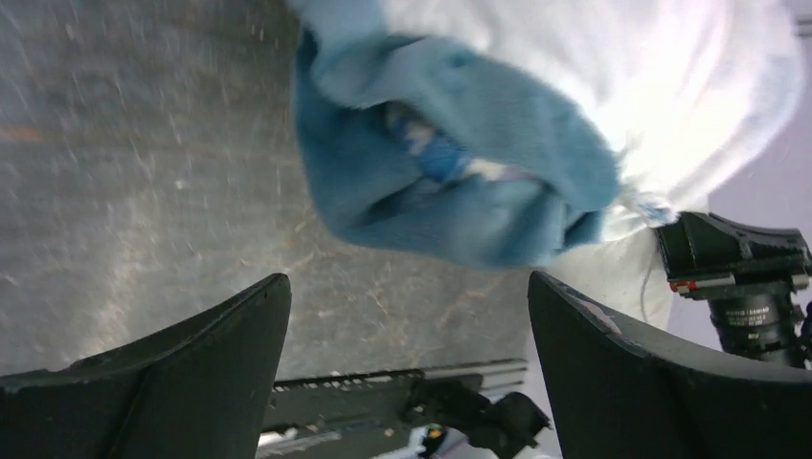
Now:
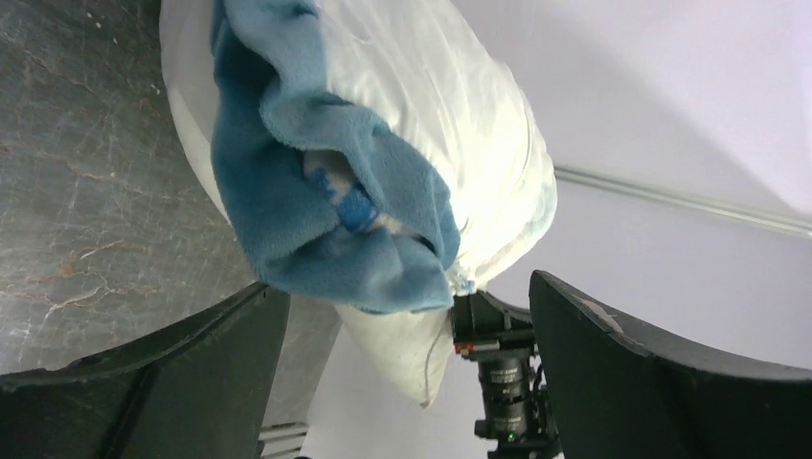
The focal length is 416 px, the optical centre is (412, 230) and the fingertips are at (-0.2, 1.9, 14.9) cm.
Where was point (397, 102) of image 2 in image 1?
[485, 17]
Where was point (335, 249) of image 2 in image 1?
[419, 201]
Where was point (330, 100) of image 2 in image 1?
[397, 42]
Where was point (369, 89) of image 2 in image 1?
[444, 13]
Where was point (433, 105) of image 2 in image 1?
[543, 5]
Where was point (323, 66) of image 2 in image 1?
[375, 7]
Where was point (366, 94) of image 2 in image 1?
[441, 20]
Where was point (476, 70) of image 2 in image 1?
out of view
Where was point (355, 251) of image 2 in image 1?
[441, 201]
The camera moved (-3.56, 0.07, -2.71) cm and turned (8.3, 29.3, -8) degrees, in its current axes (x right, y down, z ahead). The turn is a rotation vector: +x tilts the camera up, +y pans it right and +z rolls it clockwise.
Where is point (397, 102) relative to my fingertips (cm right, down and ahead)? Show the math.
In image 1: (485, 17)
Lens distortion: small
With the camera's turn undone = (485, 17) rotated by (-8.3, -29.3, 8) degrees = (293, 81)
Shift in x = 293 - 397 = -104 px
Pixels from centre = 293 - 412 = -119 px
Depth = (focal length * move right - pixels from centre * move ahead) / shift = (416 * (-3.56) - (-119) * (-2.71)) / (-104) = (-1480.96 - 322.49) / (-104) = -1803.45 / (-104) = 17.3 cm
Right of the camera = (x - centre x) * depth / focal length = (397 - 412) * 17.3 / 416 = -0.6 cm
Down from the camera = (y - centre y) * depth / focal length = (102 - 230) * 17.3 / 416 = -5.3 cm
Offset = (right, down, depth) - fingertips = (-0.6, -5.3, 17.3) - (-0.2, 1.9, 14.9) = (-0.4, -7.2, 2.4) cm
Would the fingertips close on that exact spot? no
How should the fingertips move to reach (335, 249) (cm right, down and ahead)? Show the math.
In image 1: (419, 201)
Lens distortion: small
With the camera's turn undone = (419, 201) rotated by (-8.3, -29.3, 8) degrees = (188, 248)
Shift in x = 188 - 335 = -147 px
Pixels from centre = 188 - 412 = -224 px
Depth = (focal length * move right - pixels from centre * move ahead) / shift = (416 * (-3.56) - (-224) * (-2.71)) / (-147) = (-1480.96 - 607.04) / (-147) = -2088 / (-147) = 14.2 cm
Right of the camera = (x - centre x) * depth / focal length = (335 - 412) * 14.2 / 416 = -2.6 cm
Down from the camera = (y - centre y) * depth / focal length = (249 - 230) * 14.2 / 416 = 0.6 cm
Offset = (right, down, depth) - fingertips = (-2.6, 0.6, 14.2) - (-0.2, 1.9, 14.9) = (-2.4, -1.3, -0.7) cm
Would the fingertips close on that exact spot? maybe
